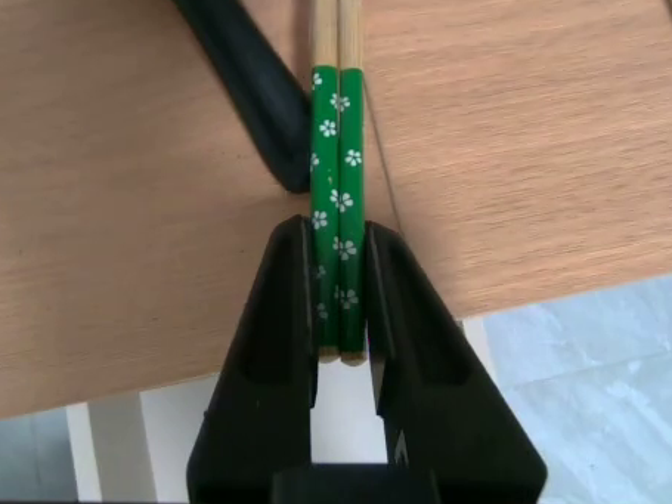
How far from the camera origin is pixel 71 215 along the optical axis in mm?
139

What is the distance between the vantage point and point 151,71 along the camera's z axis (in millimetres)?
148

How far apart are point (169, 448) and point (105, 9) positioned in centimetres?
46.0

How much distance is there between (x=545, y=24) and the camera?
0.551 ft

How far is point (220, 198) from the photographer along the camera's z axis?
14.5 cm

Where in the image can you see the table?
[52,250]

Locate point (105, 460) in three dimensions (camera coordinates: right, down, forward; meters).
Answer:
(-0.183, 0.165, 0.371)

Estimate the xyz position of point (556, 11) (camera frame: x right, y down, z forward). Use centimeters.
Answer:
(7.4, -8.2, 16.9)

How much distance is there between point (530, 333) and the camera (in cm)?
91.5

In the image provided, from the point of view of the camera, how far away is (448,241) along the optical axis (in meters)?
0.151

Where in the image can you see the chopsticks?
[333, 147]

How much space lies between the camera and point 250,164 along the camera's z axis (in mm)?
149

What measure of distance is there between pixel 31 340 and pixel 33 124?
2.57 inches

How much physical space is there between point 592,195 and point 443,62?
6.4cm

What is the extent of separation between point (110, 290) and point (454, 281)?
102 millimetres

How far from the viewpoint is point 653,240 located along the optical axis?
159 millimetres
